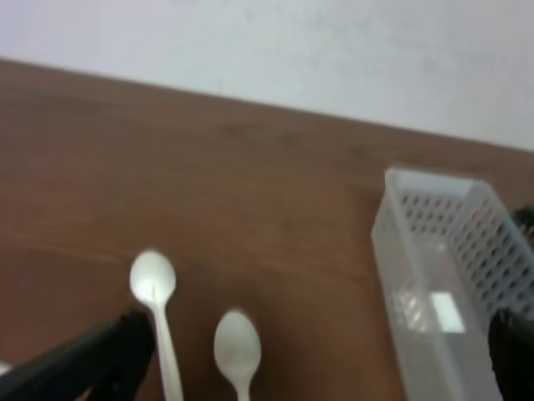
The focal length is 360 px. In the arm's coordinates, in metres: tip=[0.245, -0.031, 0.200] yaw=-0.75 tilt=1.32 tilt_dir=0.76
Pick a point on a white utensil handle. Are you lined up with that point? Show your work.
White utensil handle: at (166, 351)
Where the gripper would land if lowered straight down: below the picture
Offset right in the picture ≈ -0.071 m
Offset up in the picture ≈ 0.090 m
Picture right, in the arm's axes = (cos(yaw), sin(yaw)) = (cos(-0.75), sin(-0.75)) = (0.732, -0.682)
Picture up, in the arm's axes = (-sin(yaw), cos(yaw)) = (0.682, 0.732)
Move = offset right × picture right + offset up × picture up = -0.071 × (0.732, -0.682) + 0.090 × (0.682, 0.732) = (0.009, 0.114) m
Goal = tip + move = (0.245, -0.031) + (0.009, 0.114) = (0.254, 0.083) m
Length of the move = √(0.009² + 0.114²) = 0.114 m
Lined up (within 0.02 m)? 0.114 ≥ 0.02, so no
